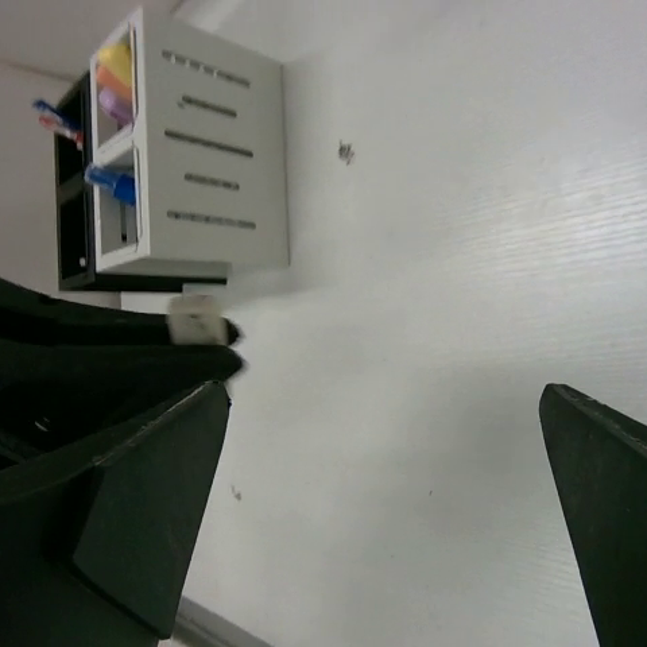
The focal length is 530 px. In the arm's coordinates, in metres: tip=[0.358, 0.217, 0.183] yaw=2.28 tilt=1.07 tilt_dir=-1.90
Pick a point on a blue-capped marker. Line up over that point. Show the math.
Blue-capped marker: at (109, 182)
Where the gripper would land: (621, 359)
Gap right in the image: about -0.358 m
Gap up in the image: about 0.137 m
Image right, in the arm's axes = (cos(yaw), sin(yaw)) = (cos(2.28), sin(2.28)) = (-0.651, 0.759)
Image up, in the arm's axes = (-sin(yaw), cos(yaw)) = (-0.759, -0.651)
Move = gap right * image right + gap up * image up = -0.358 * (-0.651, 0.759) + 0.137 * (-0.759, -0.651) = (0.129, -0.361) m
New position = tip + move = (0.358, 0.217) + (0.129, -0.361) = (0.487, -0.144) m
Distance to move = sqrt(0.129^2 + (-0.361)^2) = 0.383 m
Lined up to begin with (within 0.02 m)? 0.383 >= 0.02, so no
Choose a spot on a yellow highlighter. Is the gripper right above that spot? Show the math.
Yellow highlighter: at (117, 61)
Where the gripper would land: (621, 359)
Gap right in the image: about -0.324 m
Gap up in the image: about 0.224 m
Image right, in the arm's axes = (cos(yaw), sin(yaw)) = (cos(2.28), sin(2.28)) = (-0.651, 0.759)
Image up, in the arm's axes = (-sin(yaw), cos(yaw)) = (-0.759, -0.651)
Move = gap right * image right + gap up * image up = -0.324 * (-0.651, 0.759) + 0.224 * (-0.759, -0.651) = (0.041, -0.392) m
New position = tip + move = (0.358, 0.217) + (0.041, -0.392) = (0.399, -0.175) m
Distance to move = sqrt(0.041^2 + (-0.392)^2) = 0.394 m
Lined up (within 0.02 m)? 0.394 >= 0.02, so no
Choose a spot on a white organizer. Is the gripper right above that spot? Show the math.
White organizer: at (212, 162)
Where the gripper would land: (621, 359)
Gap right in the image: about -0.289 m
Gap up in the image: about 0.150 m
Image right, in the arm's axes = (cos(yaw), sin(yaw)) = (cos(2.28), sin(2.28)) = (-0.651, 0.759)
Image up, in the arm's axes = (-sin(yaw), cos(yaw)) = (-0.759, -0.651)
Move = gap right * image right + gap up * image up = -0.289 * (-0.651, 0.759) + 0.150 * (-0.759, -0.651) = (0.074, -0.317) m
New position = tip + move = (0.358, 0.217) + (0.074, -0.317) = (0.432, -0.100) m
Distance to move = sqrt(0.074^2 + (-0.317)^2) = 0.326 m
Lined up (within 0.02 m)? 0.326 >= 0.02, so no
